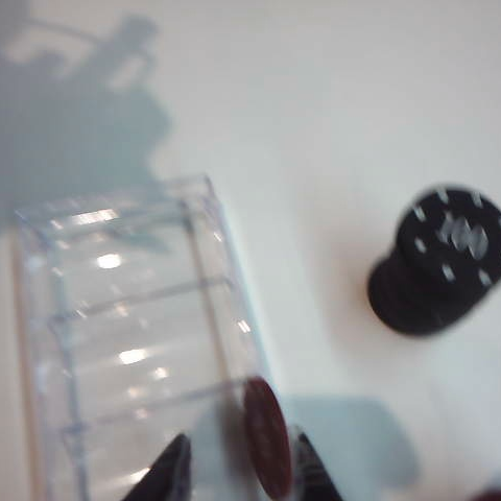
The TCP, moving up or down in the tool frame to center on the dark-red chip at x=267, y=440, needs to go 0.05 metres down.
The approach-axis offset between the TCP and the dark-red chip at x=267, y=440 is 0.04 metres.
